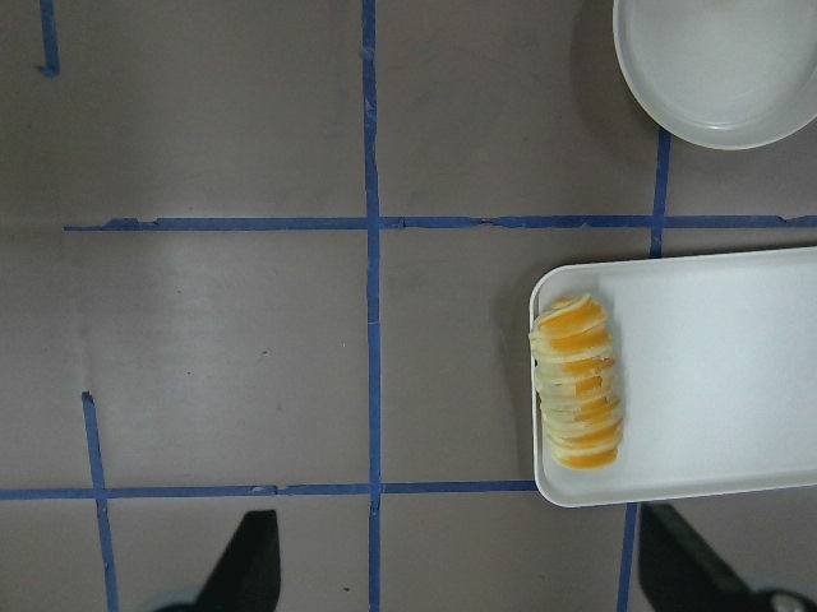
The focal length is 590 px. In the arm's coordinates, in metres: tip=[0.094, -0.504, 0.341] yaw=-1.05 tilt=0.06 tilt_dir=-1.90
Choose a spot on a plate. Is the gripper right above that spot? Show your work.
Plate: pixel (712, 332)
Where the gripper would land: (412, 316)
Gap right in the picture ≈ 0.259 m
Gap up in the picture ≈ -0.022 m
Picture right, in the arm's axes = (cos(yaw), sin(yaw)) = (cos(-1.05), sin(-1.05)) = (0.498, -0.867)
Picture up, in the arm's axes = (-sin(yaw), cos(yaw)) = (0.867, 0.498)
Move = gap right * picture right + gap up * picture up = 0.259 * (0.498, -0.867) + (-0.022) * (0.867, 0.498) = (0.110, -0.236) m
Goal = tip + move = (0.094, -0.504) + (0.110, -0.236) = (0.204, -0.740) m
Length of the move = sqrt(0.110^2 + (-0.236)^2) = 0.260 m
Lined up (within 0.02 m)? 0.260 >= 0.02, so no
